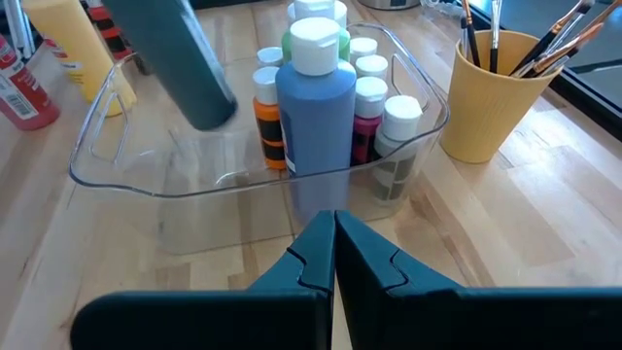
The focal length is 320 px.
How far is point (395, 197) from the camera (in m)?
0.261
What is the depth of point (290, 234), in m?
0.277
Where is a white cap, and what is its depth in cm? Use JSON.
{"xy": [314, 40], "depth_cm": 16.5}
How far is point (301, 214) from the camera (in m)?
0.248
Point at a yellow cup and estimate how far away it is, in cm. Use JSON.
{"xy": [491, 97], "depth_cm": 25.6}
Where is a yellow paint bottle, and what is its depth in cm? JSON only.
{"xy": [59, 18], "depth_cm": 31.3}
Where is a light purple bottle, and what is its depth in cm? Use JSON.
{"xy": [316, 78], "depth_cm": 18.2}
